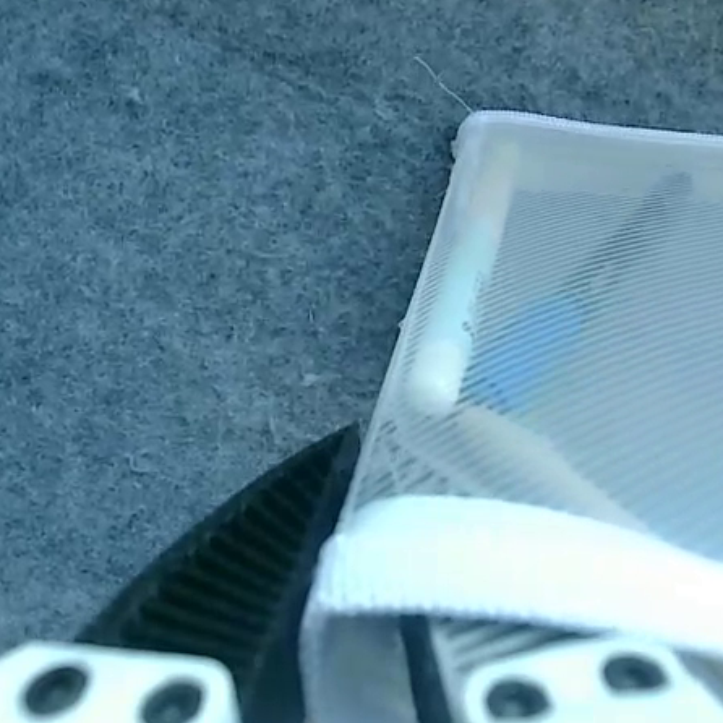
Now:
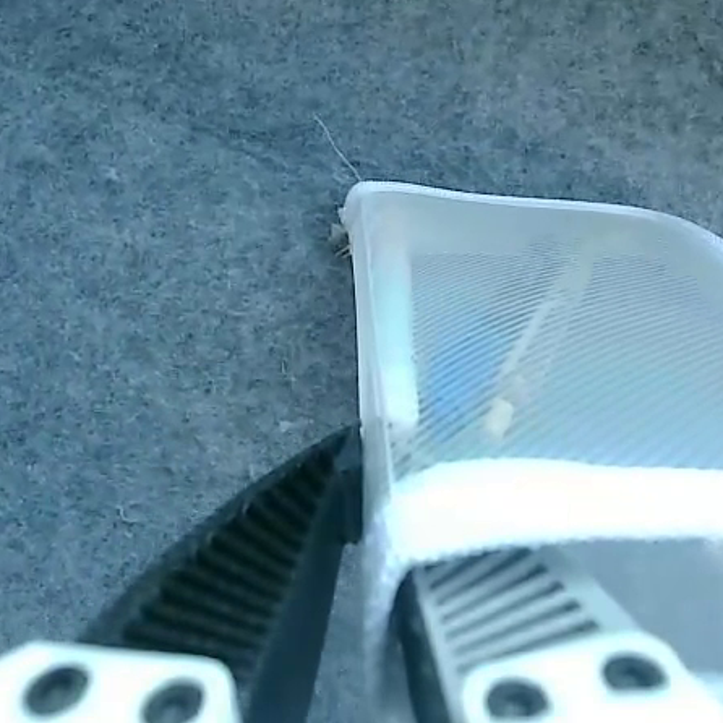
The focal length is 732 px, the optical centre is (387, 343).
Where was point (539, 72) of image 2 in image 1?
[607, 6]
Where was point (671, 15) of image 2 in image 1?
out of view
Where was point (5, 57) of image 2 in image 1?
out of view
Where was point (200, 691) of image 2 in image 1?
on the gripper
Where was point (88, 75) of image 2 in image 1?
out of view
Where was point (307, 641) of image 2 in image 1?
on the gripper
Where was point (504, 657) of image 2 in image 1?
on the gripper
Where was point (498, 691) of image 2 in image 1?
on the gripper
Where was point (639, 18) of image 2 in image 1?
out of view
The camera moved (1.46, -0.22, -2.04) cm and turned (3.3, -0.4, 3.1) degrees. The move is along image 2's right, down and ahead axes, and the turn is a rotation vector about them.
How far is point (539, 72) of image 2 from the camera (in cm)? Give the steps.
Match in image 1: (607, 6)
Lens distortion: small
Corrected for the turn = (607, 6) rotated by (-3.3, 0.4, -3.1) degrees = (590, 44)
Parallax in x = 590 − 539 = 51 px
Pixels from centre = 590 − 387 = 203 px
Depth = (focal length × move right − pixels from centre × move ahead) / parallax = (732 × 1.46 − 203 × (-2.04)) / 51 = (1068.72 − (-414.12)) / 51 = 1482.84 / 51 = 29.1 cm
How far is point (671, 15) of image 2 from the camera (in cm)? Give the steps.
Match in image 1: out of view, so can't triangulate
Estimated depth ≈ 29.4 cm
